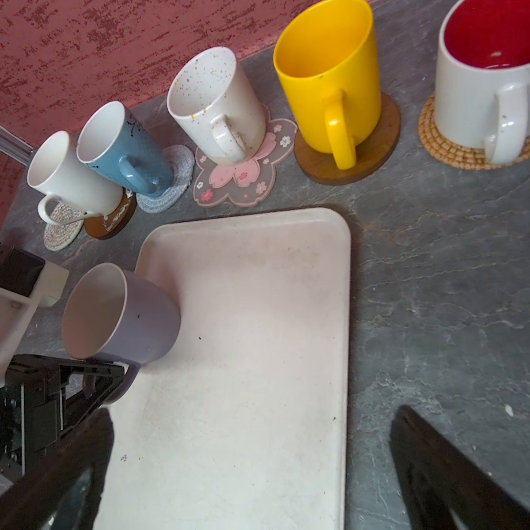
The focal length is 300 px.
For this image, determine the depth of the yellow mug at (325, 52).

27.9 centimeters

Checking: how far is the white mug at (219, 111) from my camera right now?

30.4 centimeters

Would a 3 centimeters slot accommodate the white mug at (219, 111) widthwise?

no

